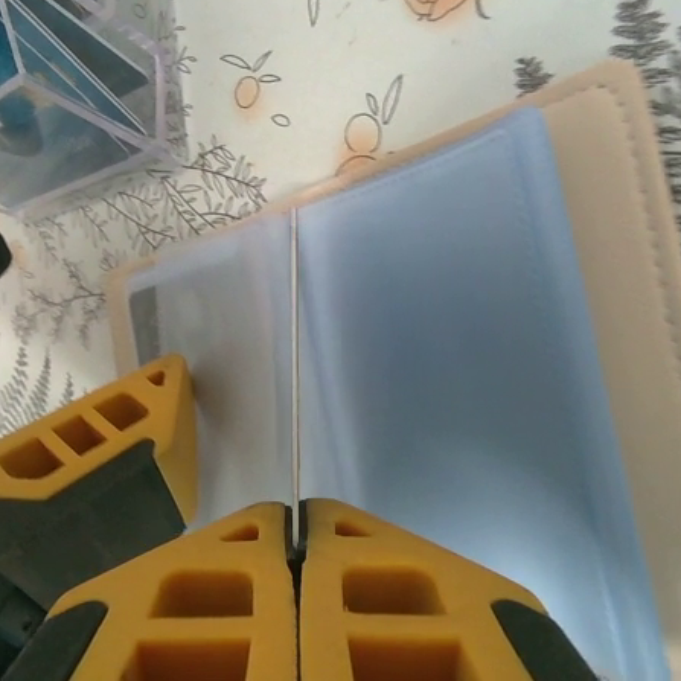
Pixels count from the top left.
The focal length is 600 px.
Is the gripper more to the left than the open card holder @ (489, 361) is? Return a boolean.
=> True
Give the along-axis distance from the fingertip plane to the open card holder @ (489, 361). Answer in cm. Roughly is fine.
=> 3
